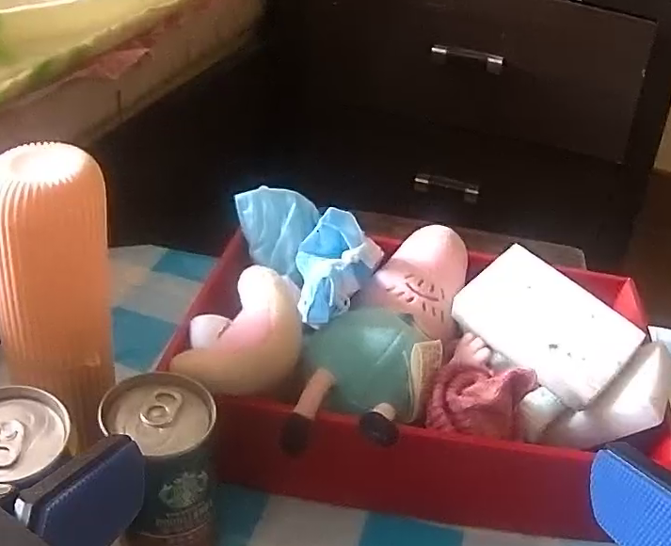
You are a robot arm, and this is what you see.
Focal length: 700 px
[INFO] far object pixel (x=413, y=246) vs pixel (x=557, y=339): pixel (x=413, y=246)
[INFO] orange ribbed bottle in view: yep
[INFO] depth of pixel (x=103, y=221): 30.1 centimeters
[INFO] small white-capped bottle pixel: not visible
